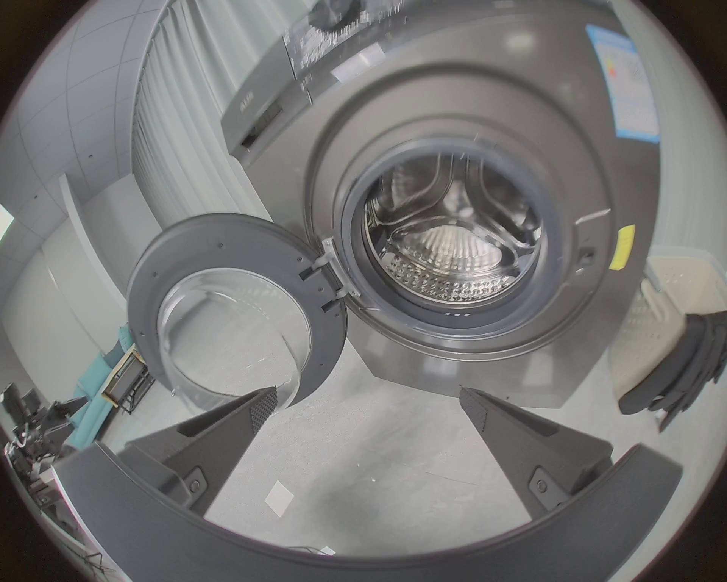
1. In the actual world, point (x=401, y=188) is how far from point (x=237, y=151)? A rough figure will do.
40 centimeters
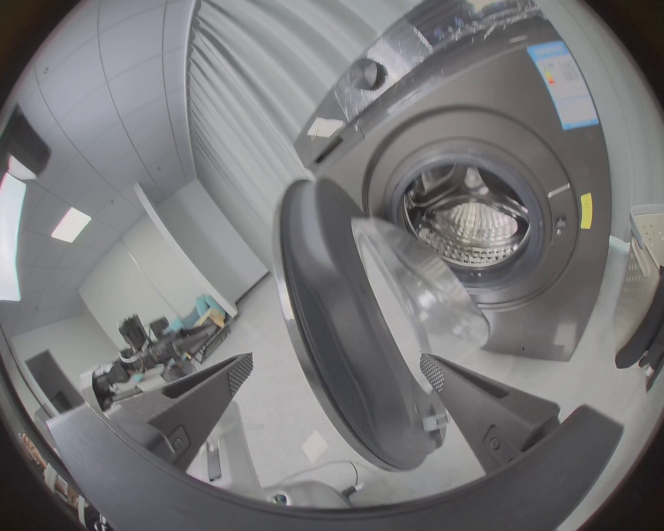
2. In the actual world, point (x=320, y=133) is how far from point (x=220, y=299)? A rough figure will do.
264 centimeters
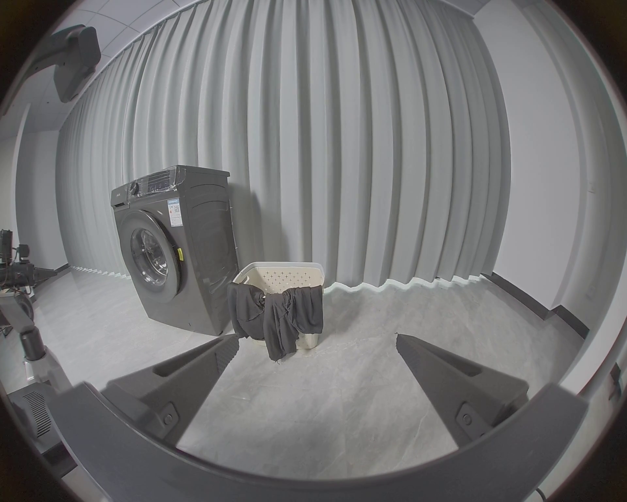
3. In the actual world, point (x=423, y=281) is how far from point (x=348, y=289)? A rough figure will do.
64 centimeters
